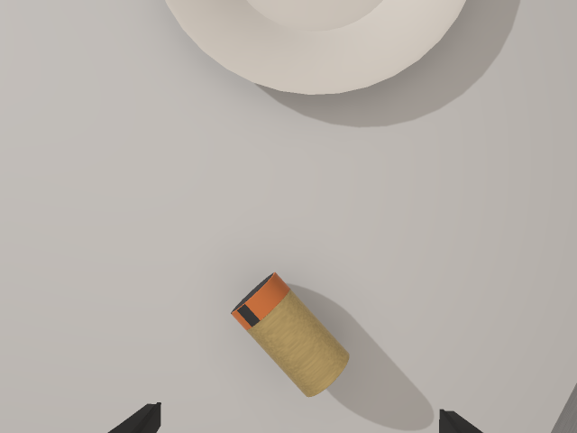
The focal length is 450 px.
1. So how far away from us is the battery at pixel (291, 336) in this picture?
About 22.9 centimetres.
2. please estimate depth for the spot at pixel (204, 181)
About 26.1 centimetres.
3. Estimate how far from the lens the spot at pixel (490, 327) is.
About 26.3 centimetres.
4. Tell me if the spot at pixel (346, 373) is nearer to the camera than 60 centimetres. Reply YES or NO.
YES.
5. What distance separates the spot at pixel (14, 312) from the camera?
About 26.0 centimetres.
